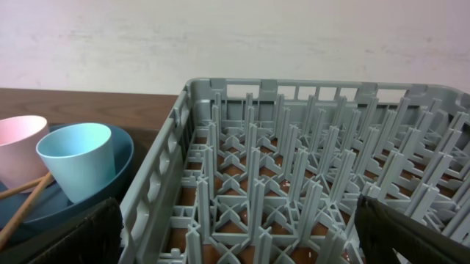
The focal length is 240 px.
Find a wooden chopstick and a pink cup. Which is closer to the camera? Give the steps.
Wooden chopstick: pixel (15, 221), depth ≈ 21.6 cm
Pink cup: pixel (23, 129), depth ≈ 30.9 cm
Compare the depths: 21.6 < 30.9
Answer: wooden chopstick
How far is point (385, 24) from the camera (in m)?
0.495
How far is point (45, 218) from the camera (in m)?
0.222
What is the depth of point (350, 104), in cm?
42.7
